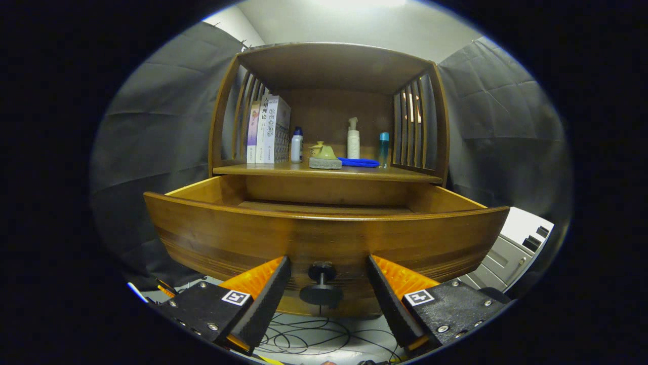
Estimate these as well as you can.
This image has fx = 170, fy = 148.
Of the point at (313,252) and the grey sponge at pixel (325,163), the lower depth value goes to the point at (313,252).
For the drawer at pixel (324,238) versus the slim teal-capped bottle at pixel (383,148), closer to the camera is the drawer.
From where the picture was taken, the blue cloth at pixel (359,162) is about 49.7cm away.
The distance from the drawer at pixel (324,238) to the slim teal-capped bottle at pixel (383,148) is 50.5cm.
Of the two, the white pump bottle at pixel (354,138) and the wooden cabinet at pixel (329,66), the farther is the white pump bottle.
